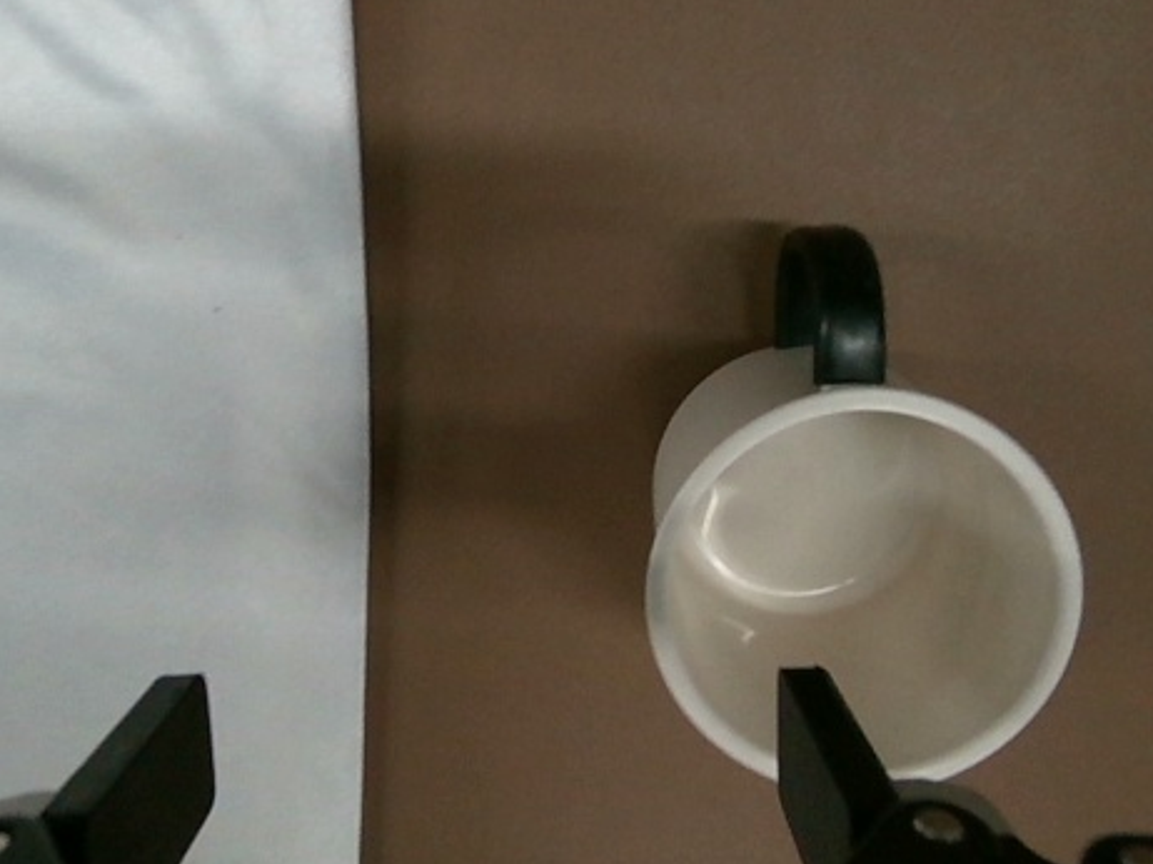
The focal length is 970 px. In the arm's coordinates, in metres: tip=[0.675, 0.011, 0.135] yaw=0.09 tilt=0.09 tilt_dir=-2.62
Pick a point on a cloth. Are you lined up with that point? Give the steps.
Cloth: at (63, 435)
Spot straight below the gripper: (557, 459)
Error right in the image ≈ -0.157 m
Error up in the image ≈ 0.007 m
Image right, in the arm's axes = (cos(yaw), sin(yaw)) = (cos(0.09), sin(0.09)) = (0.996, 0.090)
Image up, in the arm's axes = (-sin(yaw), cos(yaw)) = (-0.090, 0.996)
Move = error right × image right + error up × image up = -0.157 × (0.996, 0.090) + 0.007 × (-0.090, 0.996) = (-0.157, -0.007) m
Target = tip + move = (0.675, 0.011) + (-0.157, -0.007) = (0.518, 0.004) m
Length of the move = √((-0.157)² + (-0.007)²) = 0.157 m
Lined up (within 0.02 m)? 0.157 ≥ 0.02, so no
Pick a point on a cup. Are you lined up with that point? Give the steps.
Cup: at (849, 528)
Spot straight below the gripper: (557, 459)
Error right in the image ≈ 0.088 m
Error up in the image ≈ -0.021 m
Image right, in the arm's axes = (cos(yaw), sin(yaw)) = (cos(0.09), sin(0.09)) = (0.996, 0.090)
Image up, in the arm's axes = (-sin(yaw), cos(yaw)) = (-0.090, 0.996)
Move = error right × image right + error up × image up = 0.088 × (0.996, 0.090) + (-0.021) × (-0.090, 0.996) = (0.090, -0.013) m
Target = tip + move = (0.675, 0.011) + (0.090, -0.013) = (0.765, -0.002) m
Length of the move = √(0.090² + (-0.013)²) = 0.091 m
Lined up (within 0.02 m)? 0.091 ≥ 0.02, so no
